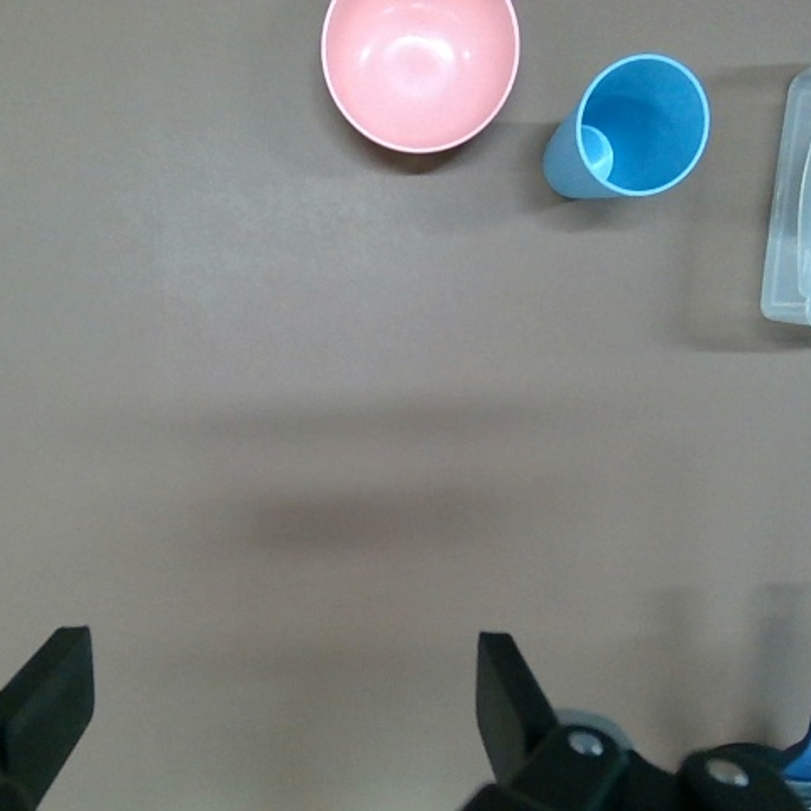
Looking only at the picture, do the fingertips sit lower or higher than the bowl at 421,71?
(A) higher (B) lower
B

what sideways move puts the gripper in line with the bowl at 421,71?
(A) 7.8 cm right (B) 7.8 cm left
A

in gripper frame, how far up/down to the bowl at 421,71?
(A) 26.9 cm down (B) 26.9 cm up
B

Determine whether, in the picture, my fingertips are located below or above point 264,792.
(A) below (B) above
B

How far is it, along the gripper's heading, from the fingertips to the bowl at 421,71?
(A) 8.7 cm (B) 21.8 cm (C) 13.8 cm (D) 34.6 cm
D

